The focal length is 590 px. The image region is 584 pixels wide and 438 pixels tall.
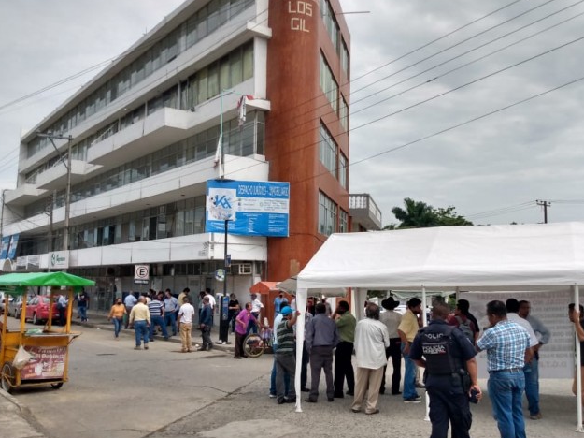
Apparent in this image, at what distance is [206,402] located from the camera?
427 inches

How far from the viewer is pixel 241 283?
2850cm

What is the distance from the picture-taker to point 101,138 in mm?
44318

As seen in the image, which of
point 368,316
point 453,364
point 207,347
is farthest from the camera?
point 207,347

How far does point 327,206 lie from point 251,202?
628cm

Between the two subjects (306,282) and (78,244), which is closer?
(306,282)

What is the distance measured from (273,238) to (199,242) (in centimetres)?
346

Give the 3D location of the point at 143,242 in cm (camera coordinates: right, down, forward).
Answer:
(-838, 135, 3338)

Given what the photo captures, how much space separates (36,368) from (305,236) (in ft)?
55.5

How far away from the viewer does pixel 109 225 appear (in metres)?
42.8

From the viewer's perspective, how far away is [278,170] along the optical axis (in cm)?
2807

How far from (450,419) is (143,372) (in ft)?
32.6

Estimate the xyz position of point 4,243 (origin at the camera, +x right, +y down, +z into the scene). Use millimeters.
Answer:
(-28945, 2495, 59859)

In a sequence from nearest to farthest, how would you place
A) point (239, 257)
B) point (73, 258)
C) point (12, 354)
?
point (12, 354) → point (239, 257) → point (73, 258)

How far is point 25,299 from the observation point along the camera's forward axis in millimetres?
12419

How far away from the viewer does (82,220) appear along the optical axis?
46.6 meters

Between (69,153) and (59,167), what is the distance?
14948 millimetres

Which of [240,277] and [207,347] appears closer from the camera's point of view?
[207,347]

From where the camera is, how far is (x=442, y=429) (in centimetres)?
630

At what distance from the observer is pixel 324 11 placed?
1245 inches

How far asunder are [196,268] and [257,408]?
2153cm

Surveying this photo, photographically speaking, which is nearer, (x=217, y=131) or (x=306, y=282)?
(x=306, y=282)

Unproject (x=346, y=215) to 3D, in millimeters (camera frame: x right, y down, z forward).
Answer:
(3523, -212, 38118)
